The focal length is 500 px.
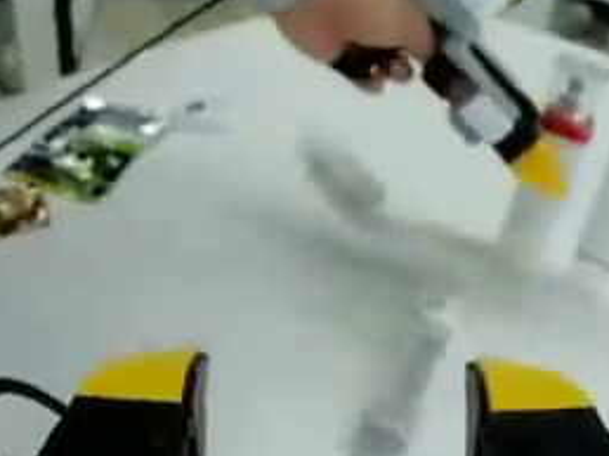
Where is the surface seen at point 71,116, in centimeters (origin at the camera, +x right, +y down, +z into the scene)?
(-24.7, -10.8, 48.0)

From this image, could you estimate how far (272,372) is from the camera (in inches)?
11.24

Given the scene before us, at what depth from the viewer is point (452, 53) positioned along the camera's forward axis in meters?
0.27

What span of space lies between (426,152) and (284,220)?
188 mm

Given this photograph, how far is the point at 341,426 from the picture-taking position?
0.26 meters

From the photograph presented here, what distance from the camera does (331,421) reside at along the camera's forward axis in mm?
263

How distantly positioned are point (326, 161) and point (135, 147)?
18.2 cm

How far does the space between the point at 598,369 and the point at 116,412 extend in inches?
12.36

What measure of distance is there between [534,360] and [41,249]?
35.1 centimetres

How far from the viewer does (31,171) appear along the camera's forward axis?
403mm

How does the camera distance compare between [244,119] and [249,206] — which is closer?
[249,206]

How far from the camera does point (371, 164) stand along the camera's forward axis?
473mm

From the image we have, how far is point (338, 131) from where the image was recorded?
51.7 cm

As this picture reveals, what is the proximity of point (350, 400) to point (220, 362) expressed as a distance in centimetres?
7.7

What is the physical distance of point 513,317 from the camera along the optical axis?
1.078ft

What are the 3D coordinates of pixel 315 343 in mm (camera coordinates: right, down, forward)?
(6, 72, 305)

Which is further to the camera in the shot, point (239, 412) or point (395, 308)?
point (395, 308)

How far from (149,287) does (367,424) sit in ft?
0.54

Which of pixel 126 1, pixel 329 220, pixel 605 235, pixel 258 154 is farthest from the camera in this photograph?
pixel 126 1

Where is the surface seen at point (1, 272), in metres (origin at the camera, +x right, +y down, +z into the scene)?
(-0.215, 0.041, 0.311)

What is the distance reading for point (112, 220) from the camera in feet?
1.22

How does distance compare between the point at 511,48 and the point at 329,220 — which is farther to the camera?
the point at 511,48

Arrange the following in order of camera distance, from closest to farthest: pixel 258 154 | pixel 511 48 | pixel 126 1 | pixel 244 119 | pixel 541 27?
pixel 258 154
pixel 244 119
pixel 511 48
pixel 541 27
pixel 126 1
